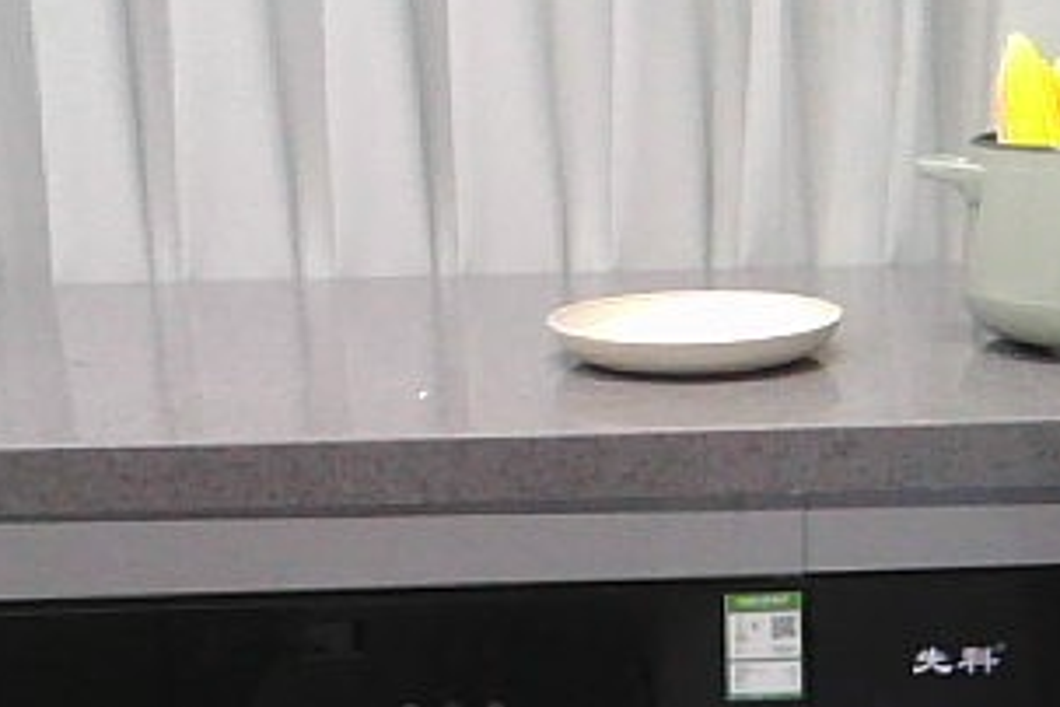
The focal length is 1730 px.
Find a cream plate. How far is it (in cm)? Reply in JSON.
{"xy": [641, 344], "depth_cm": 105.6}
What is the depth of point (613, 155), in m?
1.53
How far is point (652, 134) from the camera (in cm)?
152.7
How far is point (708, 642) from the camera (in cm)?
98.3
